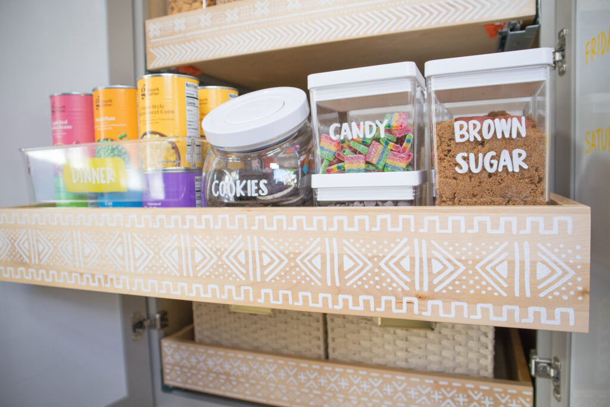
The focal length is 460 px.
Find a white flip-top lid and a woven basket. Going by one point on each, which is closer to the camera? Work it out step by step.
White flip-top lid: at (489, 61), depth ≈ 44.1 cm
Woven basket: at (413, 346), depth ≈ 64.5 cm
Comparison: 44.1 < 64.5
Closer: white flip-top lid
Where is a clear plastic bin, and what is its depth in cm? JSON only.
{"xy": [117, 174], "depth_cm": 59.8}
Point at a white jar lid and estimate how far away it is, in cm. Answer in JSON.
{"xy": [256, 118], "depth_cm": 52.0}
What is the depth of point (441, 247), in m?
0.420
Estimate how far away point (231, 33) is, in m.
0.641
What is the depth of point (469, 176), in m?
0.447
